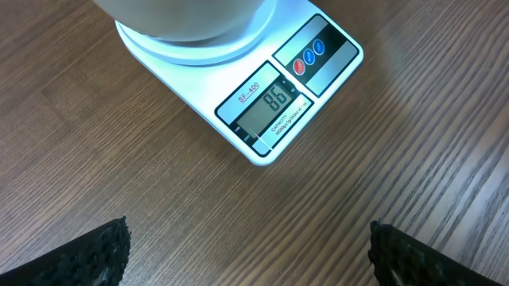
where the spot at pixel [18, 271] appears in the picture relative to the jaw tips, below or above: Below
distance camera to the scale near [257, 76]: 22 cm
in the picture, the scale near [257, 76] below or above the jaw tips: Above
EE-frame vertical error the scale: Up 3 cm
